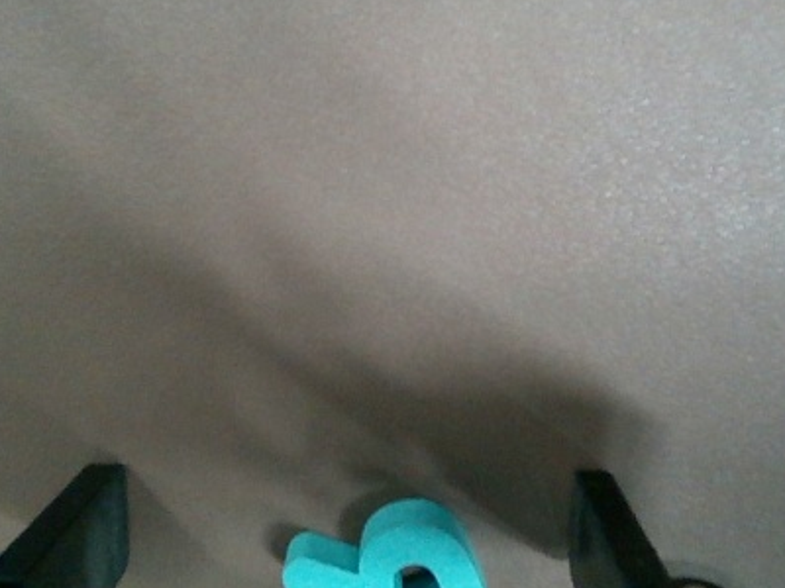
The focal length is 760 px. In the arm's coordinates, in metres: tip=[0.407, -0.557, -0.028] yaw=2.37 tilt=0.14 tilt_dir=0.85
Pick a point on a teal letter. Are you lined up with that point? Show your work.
Teal letter: at (389, 583)
Spot straight below the gripper: (352, 509)
Offset right in the image: about 0.008 m
Offset up in the image: about 0.002 m
Image right, in the arm's axes = (cos(yaw), sin(yaw)) = (cos(2.37), sin(2.37)) = (-0.717, 0.697)
Image up, in the arm's axes = (-sin(yaw), cos(yaw)) = (-0.697, -0.717)
Move = offset right * image right + offset up * image up = 0.008 * (-0.717, 0.697) + 0.002 * (-0.697, -0.717) = (-0.007, 0.004) m
Goal = tip + move = (0.407, -0.557) + (-0.007, 0.004) = (0.400, -0.553) m
Length of the move = sqrt((-0.007)^2 + 0.004^2) = 0.008 m
Lined up (within 0.02 m)? 0.008 < 0.02, so yes
